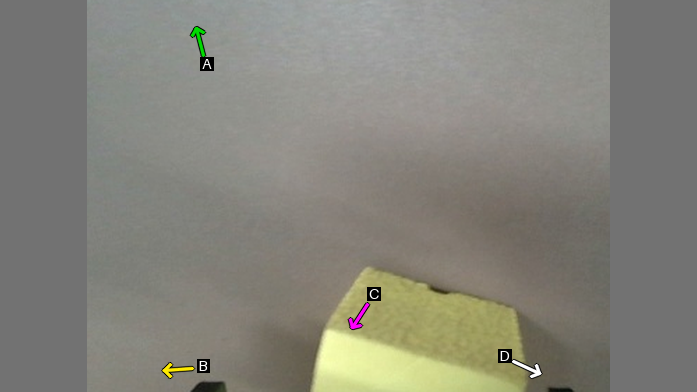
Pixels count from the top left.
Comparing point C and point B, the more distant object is point B.
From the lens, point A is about 8 in away.
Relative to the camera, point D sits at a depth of 8 in.
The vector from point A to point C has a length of 5 in.
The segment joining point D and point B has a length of 6 in.
